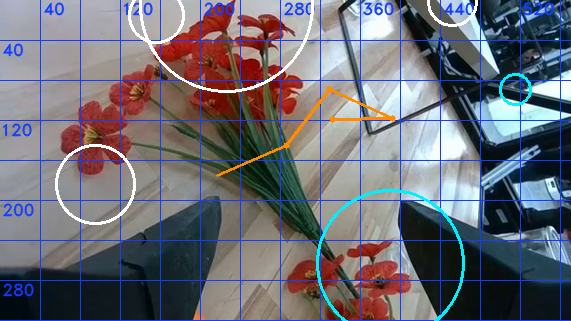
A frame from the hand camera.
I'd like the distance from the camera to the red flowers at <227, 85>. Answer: 7.5 inches
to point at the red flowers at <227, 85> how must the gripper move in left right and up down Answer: left by 2.0 inches, up by 1.5 inches
